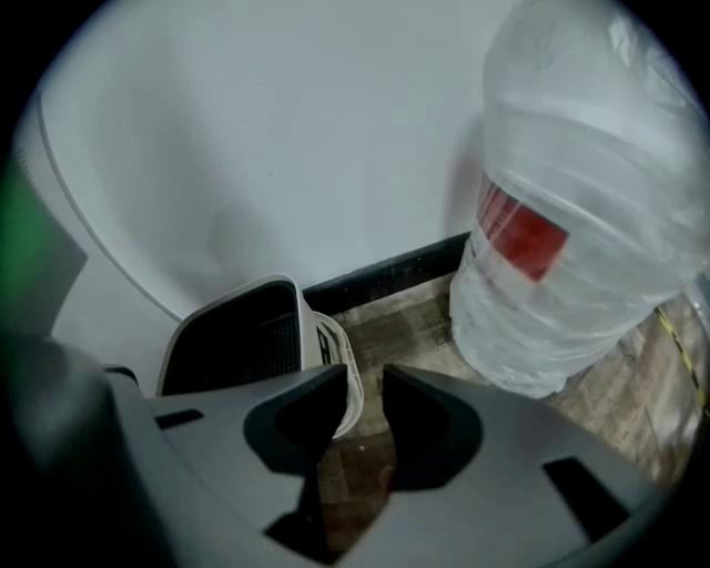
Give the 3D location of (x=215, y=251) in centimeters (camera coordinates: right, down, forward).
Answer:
(-22.5, -4.9, 21.4)

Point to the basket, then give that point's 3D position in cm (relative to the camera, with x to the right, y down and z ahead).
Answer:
(246, 337), at (-19.2, 9.5, 24.8)

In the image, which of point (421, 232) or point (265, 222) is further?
point (421, 232)

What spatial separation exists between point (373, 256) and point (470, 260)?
16.4cm

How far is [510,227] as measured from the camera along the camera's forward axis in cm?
11.2

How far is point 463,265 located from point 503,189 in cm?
16.7

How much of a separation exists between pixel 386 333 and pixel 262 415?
12.53 inches

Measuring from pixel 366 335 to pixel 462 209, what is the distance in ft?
1.041

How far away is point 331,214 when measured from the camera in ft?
0.758

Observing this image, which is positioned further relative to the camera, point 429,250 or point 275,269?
point 429,250

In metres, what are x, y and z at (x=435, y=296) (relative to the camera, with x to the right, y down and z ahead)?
(0.173, 0.033, 0.358)

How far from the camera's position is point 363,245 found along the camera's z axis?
0.283 m

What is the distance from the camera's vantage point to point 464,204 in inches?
10.43

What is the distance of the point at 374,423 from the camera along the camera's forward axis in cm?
25.2

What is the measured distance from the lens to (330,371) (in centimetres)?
9.5

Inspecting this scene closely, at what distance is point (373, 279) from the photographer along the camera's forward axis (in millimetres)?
334

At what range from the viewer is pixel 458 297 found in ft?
0.778

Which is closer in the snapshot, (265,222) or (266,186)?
(266,186)
